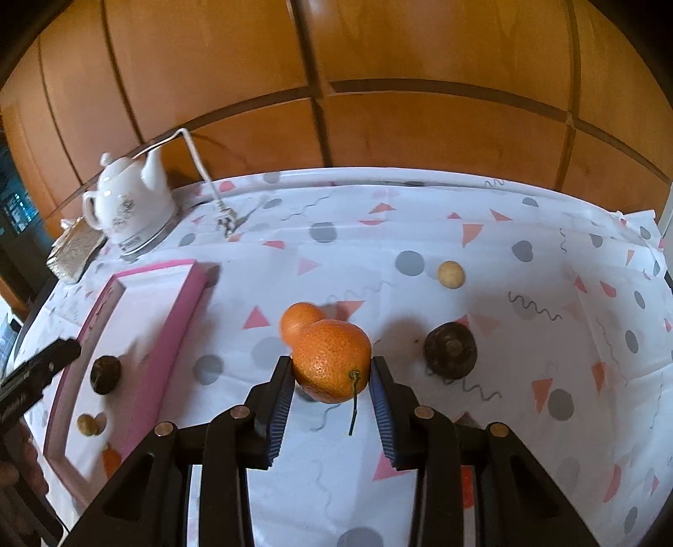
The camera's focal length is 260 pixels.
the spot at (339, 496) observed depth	13.1 centimetres
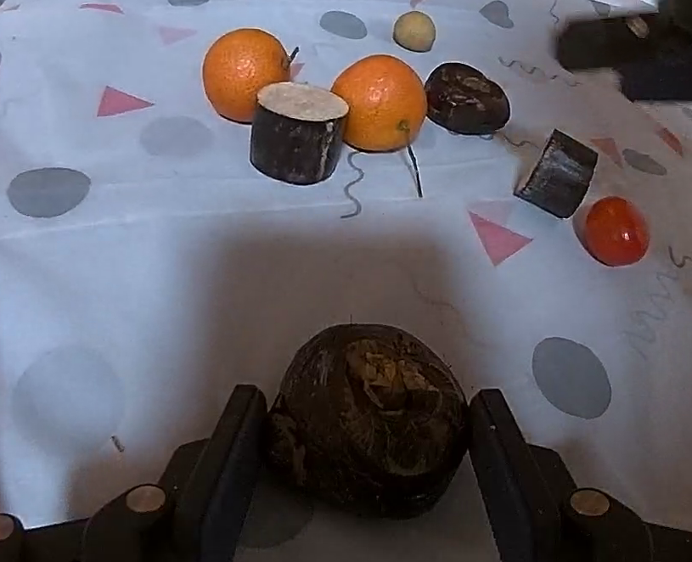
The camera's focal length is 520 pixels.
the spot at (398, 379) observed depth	11.0 centimetres
